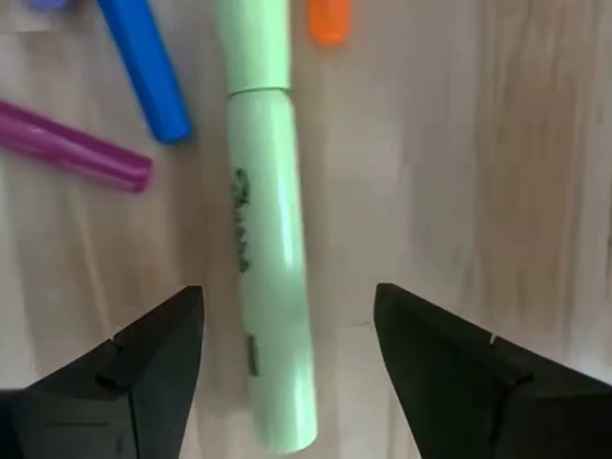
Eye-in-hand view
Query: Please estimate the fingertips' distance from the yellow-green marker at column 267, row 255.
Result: 0.016 metres.
